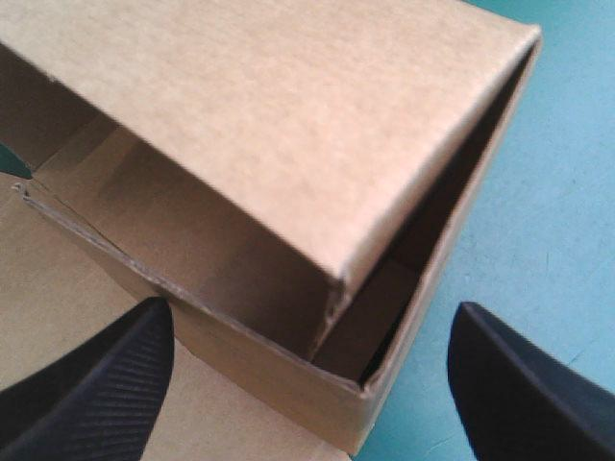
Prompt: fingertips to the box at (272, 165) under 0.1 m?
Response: yep

